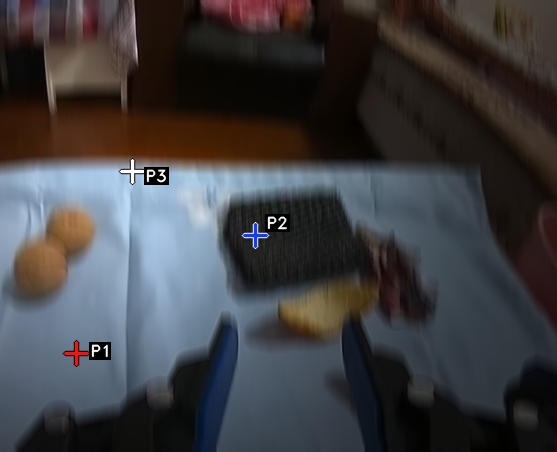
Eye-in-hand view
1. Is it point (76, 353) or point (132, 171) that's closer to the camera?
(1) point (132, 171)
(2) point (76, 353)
2
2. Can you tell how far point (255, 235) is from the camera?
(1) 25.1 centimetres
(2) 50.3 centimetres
1
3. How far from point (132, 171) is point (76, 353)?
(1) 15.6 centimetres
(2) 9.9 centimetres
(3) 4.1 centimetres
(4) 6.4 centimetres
1
